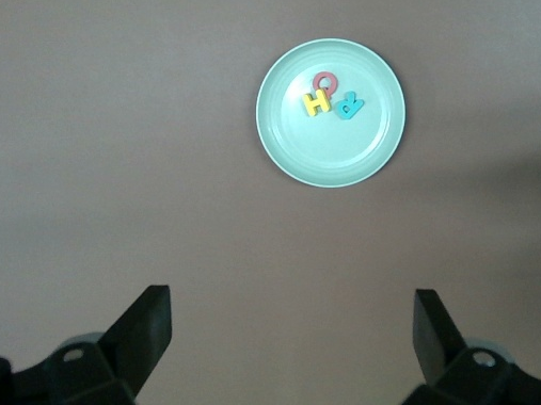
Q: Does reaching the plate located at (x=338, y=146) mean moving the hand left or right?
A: Right
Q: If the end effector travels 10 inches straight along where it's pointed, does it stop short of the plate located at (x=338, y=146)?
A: Yes
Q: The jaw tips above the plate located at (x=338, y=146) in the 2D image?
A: No
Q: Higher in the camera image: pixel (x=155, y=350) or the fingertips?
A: The fingertips
